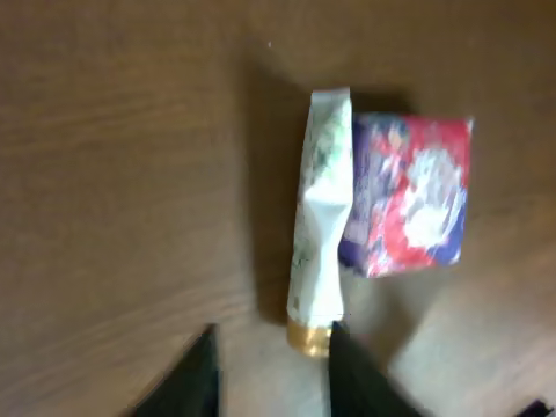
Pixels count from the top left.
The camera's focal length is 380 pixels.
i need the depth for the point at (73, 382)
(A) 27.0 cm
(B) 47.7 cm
(A)
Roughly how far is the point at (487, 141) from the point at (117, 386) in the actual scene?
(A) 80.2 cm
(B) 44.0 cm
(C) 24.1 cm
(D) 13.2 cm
(B)
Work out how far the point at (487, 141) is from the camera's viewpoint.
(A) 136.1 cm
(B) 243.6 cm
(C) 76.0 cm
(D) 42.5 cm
(D)
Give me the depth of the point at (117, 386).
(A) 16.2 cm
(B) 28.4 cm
(B)
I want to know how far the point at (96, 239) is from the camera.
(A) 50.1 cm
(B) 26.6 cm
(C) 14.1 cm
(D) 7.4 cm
(B)
